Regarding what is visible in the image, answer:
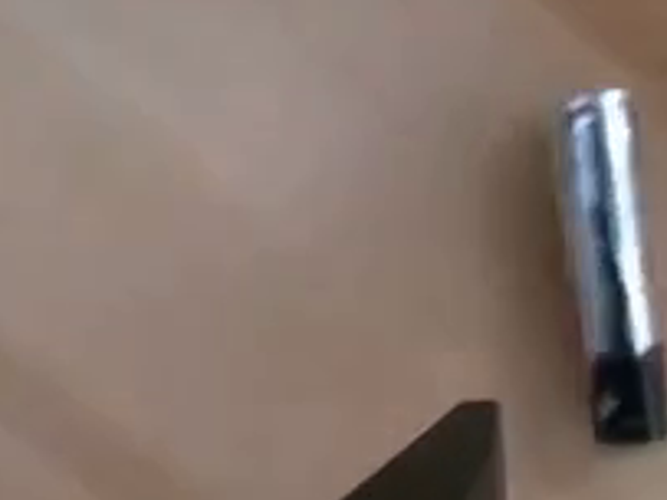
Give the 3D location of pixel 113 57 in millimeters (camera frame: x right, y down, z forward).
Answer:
(-27, -24, 144)

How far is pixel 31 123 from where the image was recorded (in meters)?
0.15

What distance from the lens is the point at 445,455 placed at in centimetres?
8.9

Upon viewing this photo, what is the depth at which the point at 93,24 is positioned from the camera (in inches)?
5.67

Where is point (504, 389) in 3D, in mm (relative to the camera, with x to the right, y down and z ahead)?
(22, 18, 136)

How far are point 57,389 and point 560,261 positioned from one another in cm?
6.8

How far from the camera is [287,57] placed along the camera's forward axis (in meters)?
0.14

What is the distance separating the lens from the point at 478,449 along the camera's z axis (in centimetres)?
9.0

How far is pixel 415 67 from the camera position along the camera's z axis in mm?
135

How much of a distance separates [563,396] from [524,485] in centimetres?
1.3

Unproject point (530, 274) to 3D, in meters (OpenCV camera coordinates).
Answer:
(0.025, 0.003, 0.134)

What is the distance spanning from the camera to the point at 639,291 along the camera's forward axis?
4.91 inches

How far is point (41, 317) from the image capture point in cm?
14.9

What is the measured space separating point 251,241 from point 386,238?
0.02 meters

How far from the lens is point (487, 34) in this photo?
0.13 meters

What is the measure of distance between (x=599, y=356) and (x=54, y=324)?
0.234 feet

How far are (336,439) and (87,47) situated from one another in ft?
0.19

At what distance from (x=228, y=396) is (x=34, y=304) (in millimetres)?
28
